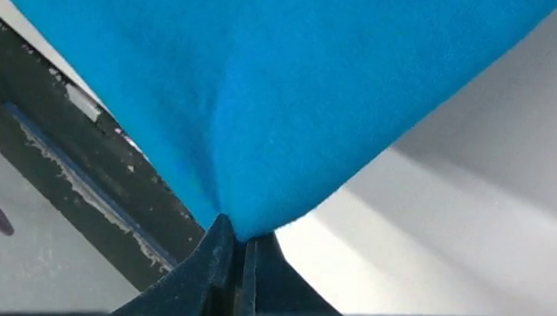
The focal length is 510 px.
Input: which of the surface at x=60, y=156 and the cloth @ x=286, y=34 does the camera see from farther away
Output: the surface at x=60, y=156
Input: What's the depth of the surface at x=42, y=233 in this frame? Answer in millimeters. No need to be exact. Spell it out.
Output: four hundred eleven millimetres
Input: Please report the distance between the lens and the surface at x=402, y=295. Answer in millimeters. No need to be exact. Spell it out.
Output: two hundred ten millimetres
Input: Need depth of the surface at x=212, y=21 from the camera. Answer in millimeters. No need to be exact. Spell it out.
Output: one hundred sixty-four millimetres
